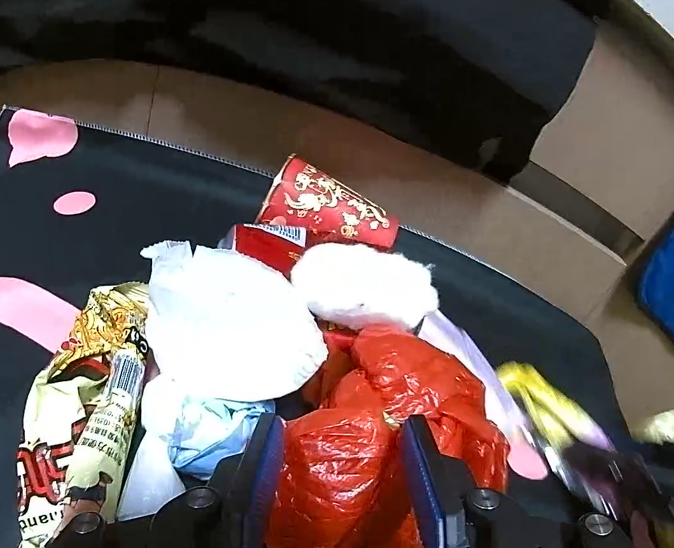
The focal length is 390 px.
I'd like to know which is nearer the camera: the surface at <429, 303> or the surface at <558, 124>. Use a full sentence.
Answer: Comparing the surface at <429, 303> with the surface at <558, 124>, the nearer to the camera is the surface at <429, 303>.
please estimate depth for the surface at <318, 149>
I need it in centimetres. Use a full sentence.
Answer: The z-distance from the camera to the surface at <318, 149> is 28.7 centimetres.
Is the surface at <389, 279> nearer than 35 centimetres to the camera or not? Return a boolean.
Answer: true
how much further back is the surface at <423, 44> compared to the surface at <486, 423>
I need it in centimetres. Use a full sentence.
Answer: The surface at <423, 44> is farther from the camera than the surface at <486, 423> by 5.9 centimetres.
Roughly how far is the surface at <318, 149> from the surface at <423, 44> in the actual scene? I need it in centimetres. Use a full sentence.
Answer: The 3D distance between the surface at <318, 149> and the surface at <423, 44> comes to 11.7 centimetres.
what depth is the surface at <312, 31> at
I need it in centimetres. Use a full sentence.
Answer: The z-distance from the camera to the surface at <312, 31> is 20.6 centimetres.
